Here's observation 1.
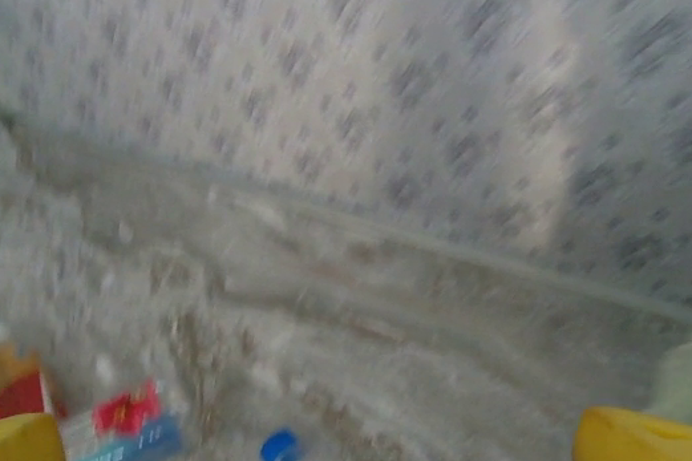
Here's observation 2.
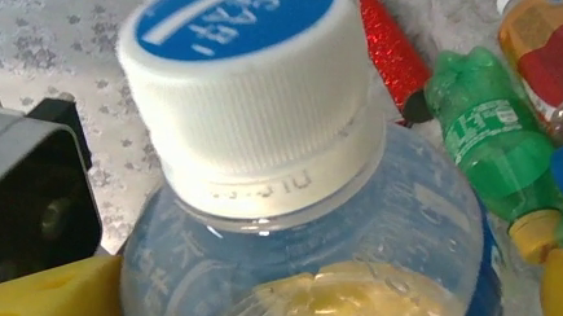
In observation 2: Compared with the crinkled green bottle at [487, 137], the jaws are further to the left in the image.
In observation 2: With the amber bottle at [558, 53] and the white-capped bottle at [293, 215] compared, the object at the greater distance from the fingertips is the amber bottle.
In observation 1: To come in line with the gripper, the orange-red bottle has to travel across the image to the right.
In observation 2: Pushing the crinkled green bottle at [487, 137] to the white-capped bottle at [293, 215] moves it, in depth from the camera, closer
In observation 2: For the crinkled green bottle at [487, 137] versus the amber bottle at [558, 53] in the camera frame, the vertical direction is down.
